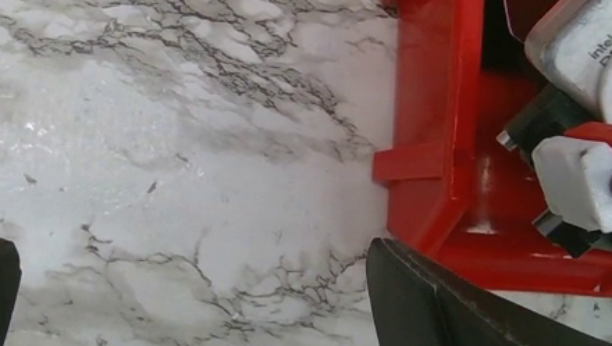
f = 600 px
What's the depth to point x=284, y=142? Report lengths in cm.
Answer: 29.4 centimeters.
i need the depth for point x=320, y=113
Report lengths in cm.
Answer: 30.0 centimeters.
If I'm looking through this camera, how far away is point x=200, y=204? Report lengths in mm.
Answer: 281 millimeters.
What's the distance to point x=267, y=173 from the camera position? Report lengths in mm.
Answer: 291 millimeters.
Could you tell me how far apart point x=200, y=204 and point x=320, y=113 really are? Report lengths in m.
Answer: 0.074 meters.
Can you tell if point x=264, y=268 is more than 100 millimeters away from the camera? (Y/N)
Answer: Y.
